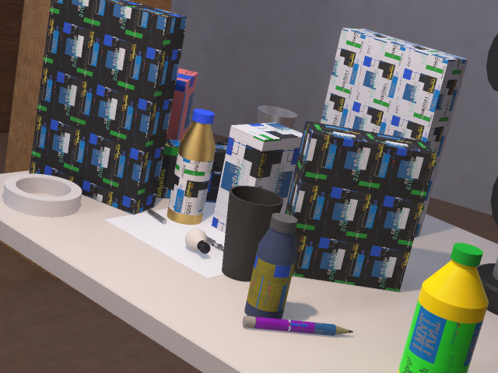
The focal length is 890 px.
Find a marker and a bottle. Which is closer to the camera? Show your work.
Marker: pixel (292, 325), depth ≈ 101.0 cm
Bottle: pixel (193, 170), depth ≈ 124.6 cm
Depths: 101.0 < 124.6
Answer: marker
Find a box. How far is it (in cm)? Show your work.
Location: (107, 98)
Endpoints: (39, 91), (170, 114)
Size in pixels = √((170 - 39)² + (114 - 91)²) = 133 px
Actual size ≈ 20.3 cm
Depth = focal length × actual size / size in pixels = 890 × 20.3 / 133 = 135.8 cm
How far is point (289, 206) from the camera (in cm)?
118.5
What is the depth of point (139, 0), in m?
2.676
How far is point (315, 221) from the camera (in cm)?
114.7
